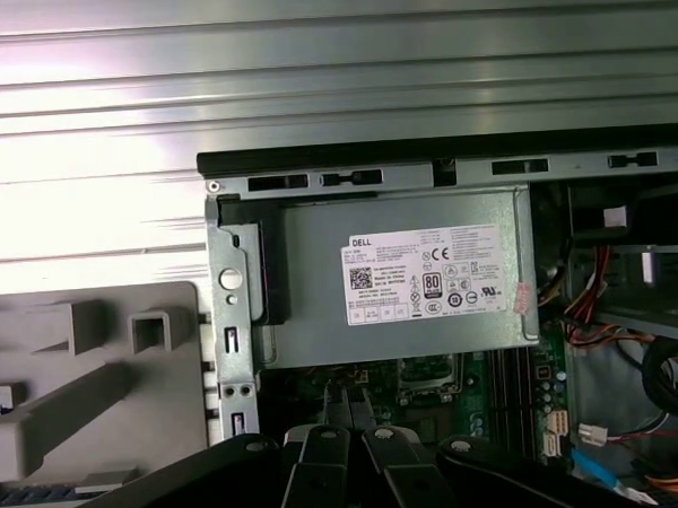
Out of the point at x=358, y=405 and the point at x=379, y=246, the one further from the camera is the point at x=379, y=246.
The depth of the point at x=553, y=166 is 21.1 centimeters.
In this photo, of the point at x=301, y=338 and the point at x=92, y=40, the more distant one is the point at x=92, y=40.
The camera is separated from the point at x=559, y=341 by 36.8 centimeters.
Measured from the camera, the point at x=179, y=479 is 8.7 centimeters away.
Between the point at x=179, y=479 and the point at x=559, y=341, the distance is 35.3 centimeters.
The point at x=379, y=246 lies at a distance from the point at x=358, y=405 of about 8.7 centimeters.
